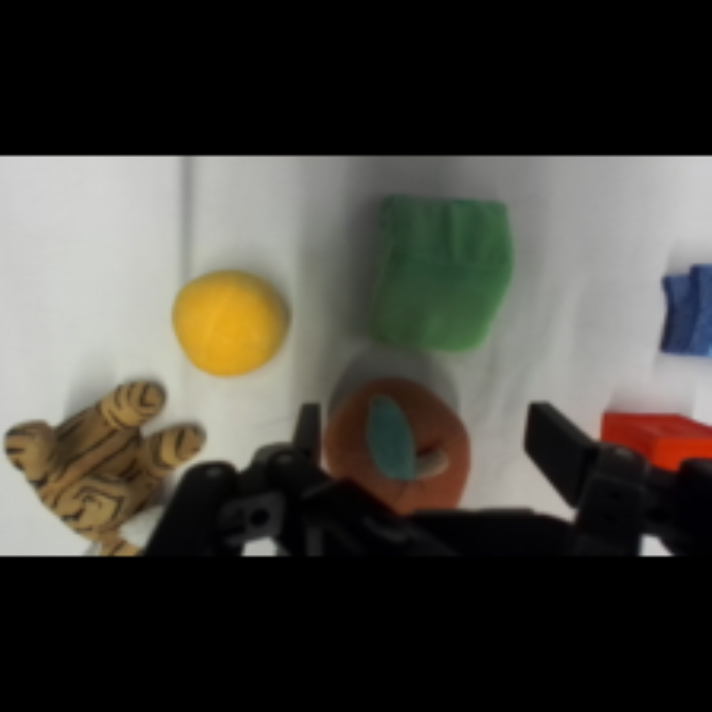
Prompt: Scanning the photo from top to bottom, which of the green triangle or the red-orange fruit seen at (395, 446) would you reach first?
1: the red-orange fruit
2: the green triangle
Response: 2

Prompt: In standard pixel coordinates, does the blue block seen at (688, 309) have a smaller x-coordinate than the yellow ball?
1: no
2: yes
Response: 1

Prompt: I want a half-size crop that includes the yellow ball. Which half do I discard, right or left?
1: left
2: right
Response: 2

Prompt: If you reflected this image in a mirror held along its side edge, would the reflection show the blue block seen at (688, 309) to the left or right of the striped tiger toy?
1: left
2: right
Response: 1

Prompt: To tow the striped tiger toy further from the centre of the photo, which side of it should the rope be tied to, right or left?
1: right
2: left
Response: 2

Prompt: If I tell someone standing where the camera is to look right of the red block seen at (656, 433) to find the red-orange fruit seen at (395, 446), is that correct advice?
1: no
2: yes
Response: 1

